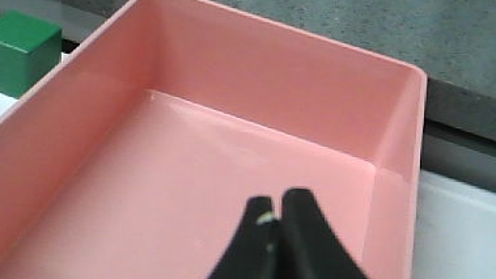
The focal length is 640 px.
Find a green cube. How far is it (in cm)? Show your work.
Pixel: (18, 47)
Opposite edges: (2, 91), (27, 16)
Apparent size = sqrt((27 - 2)^2 + (91 - 16)^2) = 79 px
Real size: about 6.5 cm
Distance = focal length * real size / apparent size = 640 * 6.5 / 79 = 52.7 cm
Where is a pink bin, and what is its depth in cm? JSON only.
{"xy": [59, 244], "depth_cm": 41.1}
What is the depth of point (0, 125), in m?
0.357
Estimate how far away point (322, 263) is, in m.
0.087
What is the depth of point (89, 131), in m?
0.471
